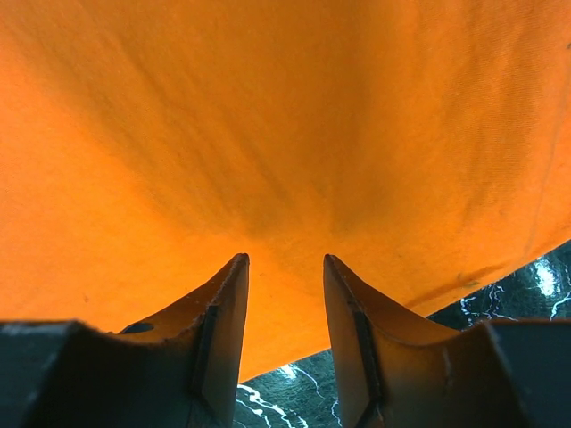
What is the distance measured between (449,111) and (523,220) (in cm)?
6.8

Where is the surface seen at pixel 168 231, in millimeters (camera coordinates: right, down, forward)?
(-56, 6, 161)

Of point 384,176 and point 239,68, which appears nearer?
point 239,68

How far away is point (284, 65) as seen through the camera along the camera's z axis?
0.389 feet

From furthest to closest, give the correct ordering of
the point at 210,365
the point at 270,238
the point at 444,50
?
the point at 270,238 → the point at 444,50 → the point at 210,365

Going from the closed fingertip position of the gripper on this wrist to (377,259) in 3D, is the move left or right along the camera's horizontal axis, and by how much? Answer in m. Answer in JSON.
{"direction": "right", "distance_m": 0.045}

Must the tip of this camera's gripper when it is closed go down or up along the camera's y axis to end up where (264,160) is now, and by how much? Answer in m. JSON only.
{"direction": "up", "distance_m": 0.042}

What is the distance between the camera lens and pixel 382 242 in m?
0.163

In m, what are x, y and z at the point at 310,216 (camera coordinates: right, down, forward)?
(0.010, -0.001, 0.155)

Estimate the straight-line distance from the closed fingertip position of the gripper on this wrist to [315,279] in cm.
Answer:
3.4

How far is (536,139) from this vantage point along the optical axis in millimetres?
133

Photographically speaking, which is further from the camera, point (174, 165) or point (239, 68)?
point (174, 165)

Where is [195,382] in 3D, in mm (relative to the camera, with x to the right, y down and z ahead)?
(-18, 31, 66)

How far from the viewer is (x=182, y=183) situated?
14.6 cm

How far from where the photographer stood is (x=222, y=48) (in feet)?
0.372

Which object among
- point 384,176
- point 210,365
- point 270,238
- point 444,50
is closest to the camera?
point 210,365

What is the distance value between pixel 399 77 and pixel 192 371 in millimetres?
110

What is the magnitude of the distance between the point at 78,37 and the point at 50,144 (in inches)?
1.76

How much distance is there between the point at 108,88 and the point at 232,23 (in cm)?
5.1

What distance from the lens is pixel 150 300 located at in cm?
18.7

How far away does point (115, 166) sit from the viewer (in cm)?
14.2

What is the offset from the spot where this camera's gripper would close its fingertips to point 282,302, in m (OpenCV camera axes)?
(-0.002, 0.026, 0.038)

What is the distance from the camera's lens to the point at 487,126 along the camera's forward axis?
130 mm

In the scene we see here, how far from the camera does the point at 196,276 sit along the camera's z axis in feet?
0.579

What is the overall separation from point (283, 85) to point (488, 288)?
0.490 ft

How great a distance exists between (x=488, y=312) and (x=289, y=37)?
0.579 feet

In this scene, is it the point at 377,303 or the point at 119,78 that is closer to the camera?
the point at 377,303
